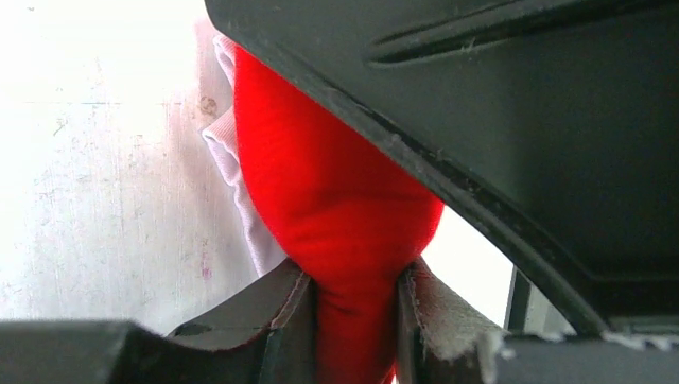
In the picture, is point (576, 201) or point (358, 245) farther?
point (358, 245)

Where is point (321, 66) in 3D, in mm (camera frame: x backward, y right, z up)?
(-72, -3, 20)

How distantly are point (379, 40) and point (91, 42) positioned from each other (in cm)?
6.6

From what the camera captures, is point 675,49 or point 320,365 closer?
point 675,49

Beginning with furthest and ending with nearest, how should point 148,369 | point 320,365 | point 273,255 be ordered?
point 273,255 → point 320,365 → point 148,369

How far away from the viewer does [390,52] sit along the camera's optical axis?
0.066 m

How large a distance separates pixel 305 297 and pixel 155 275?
4.5 centimetres

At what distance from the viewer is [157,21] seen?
0.106 meters

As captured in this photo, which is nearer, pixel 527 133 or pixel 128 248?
pixel 527 133

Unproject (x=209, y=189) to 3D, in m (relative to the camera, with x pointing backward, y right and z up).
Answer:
(-0.124, -0.034, 0.001)

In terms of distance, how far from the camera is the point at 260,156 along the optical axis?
9.7cm

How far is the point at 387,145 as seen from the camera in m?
0.069

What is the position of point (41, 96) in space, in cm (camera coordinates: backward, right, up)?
(-9.5, -5.9, 1.9)

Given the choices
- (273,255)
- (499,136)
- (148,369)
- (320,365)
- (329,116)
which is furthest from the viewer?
(273,255)

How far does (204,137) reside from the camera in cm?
12.0

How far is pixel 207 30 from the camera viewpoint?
114 mm

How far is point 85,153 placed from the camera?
103 mm

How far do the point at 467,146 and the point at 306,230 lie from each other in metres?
0.046

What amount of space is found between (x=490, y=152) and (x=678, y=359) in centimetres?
3.7

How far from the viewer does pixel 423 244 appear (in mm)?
108

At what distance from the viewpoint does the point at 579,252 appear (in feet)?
0.196

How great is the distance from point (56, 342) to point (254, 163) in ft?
0.219

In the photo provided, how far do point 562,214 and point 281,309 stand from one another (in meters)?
0.051
